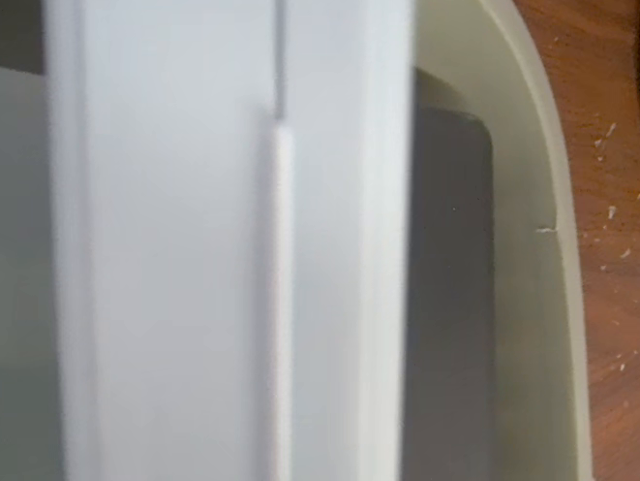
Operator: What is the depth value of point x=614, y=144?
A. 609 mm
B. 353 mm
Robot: B. 353 mm
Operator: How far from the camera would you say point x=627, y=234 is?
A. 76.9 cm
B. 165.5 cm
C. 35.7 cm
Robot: C. 35.7 cm
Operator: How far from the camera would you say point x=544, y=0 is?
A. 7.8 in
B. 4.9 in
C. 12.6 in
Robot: C. 12.6 in
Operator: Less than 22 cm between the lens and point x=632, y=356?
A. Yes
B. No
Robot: B. No
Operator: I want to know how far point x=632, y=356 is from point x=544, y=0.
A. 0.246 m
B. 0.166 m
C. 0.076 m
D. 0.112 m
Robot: B. 0.166 m
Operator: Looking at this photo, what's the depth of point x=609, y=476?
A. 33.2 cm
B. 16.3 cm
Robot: A. 33.2 cm
